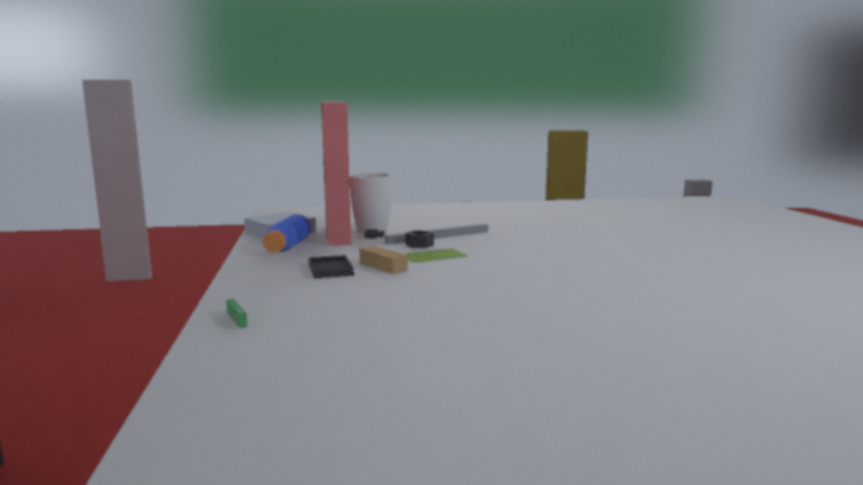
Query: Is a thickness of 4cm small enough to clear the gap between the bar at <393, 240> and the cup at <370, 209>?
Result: yes
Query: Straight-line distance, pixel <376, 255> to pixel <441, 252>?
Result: ~13cm
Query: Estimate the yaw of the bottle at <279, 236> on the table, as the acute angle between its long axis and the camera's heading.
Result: ~8°
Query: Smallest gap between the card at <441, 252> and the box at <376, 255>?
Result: ~3cm
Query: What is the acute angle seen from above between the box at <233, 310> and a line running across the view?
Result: ~59°
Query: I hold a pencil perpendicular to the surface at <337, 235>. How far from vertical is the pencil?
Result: ~90°
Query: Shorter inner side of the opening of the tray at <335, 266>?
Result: ~5cm
